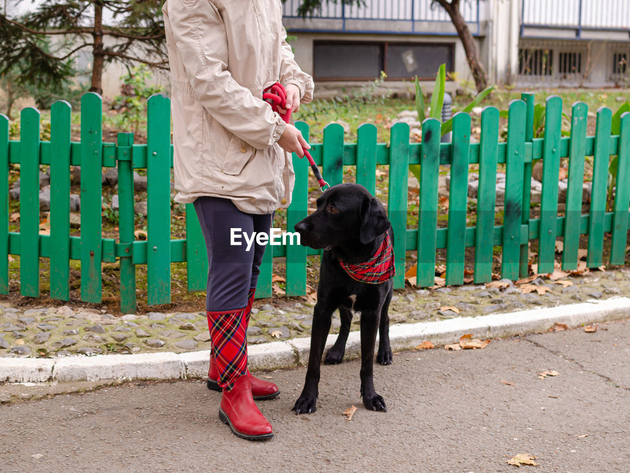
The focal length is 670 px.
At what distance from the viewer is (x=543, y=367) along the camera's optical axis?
3621 mm

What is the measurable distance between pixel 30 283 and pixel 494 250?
3.66 m

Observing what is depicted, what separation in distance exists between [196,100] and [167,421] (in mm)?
1381

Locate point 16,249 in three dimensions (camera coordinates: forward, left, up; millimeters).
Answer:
(4293, 1912, -84)

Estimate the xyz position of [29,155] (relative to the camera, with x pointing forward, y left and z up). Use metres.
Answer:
(4.18, 1.79, 0.51)

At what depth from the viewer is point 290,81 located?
3.01m

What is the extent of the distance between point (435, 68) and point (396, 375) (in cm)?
1656

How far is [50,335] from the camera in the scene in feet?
12.0

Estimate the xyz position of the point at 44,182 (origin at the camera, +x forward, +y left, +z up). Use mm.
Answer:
(6368, 2577, 517)

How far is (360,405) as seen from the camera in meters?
3.13

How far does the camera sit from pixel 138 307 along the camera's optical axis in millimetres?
4275

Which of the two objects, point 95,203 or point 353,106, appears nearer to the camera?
point 95,203

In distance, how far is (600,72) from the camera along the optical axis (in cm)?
2105

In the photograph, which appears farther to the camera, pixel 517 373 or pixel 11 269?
pixel 11 269

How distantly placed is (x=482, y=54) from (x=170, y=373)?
54.9 feet

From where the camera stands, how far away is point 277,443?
9.01 feet

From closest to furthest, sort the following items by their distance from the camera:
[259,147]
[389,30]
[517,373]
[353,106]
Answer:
[259,147] → [517,373] → [353,106] → [389,30]

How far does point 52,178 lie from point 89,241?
452 mm

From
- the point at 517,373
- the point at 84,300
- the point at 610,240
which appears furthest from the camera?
the point at 610,240

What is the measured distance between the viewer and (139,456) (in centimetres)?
259

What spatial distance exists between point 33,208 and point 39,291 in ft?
1.84

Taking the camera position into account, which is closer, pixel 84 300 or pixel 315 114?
pixel 84 300

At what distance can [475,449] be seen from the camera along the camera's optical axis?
2.71 m
